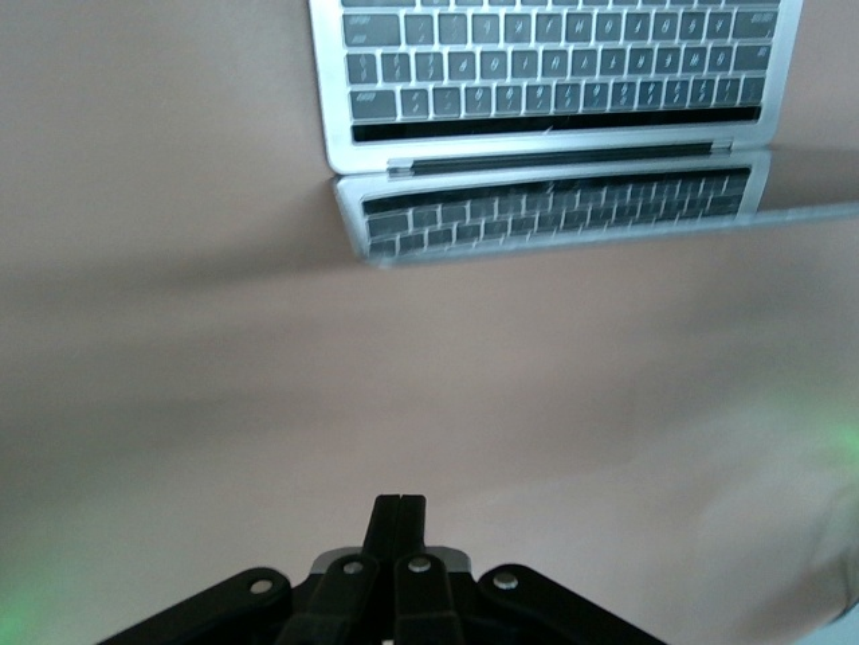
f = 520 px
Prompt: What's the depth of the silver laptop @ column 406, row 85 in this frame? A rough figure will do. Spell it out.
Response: twenty-nine centimetres

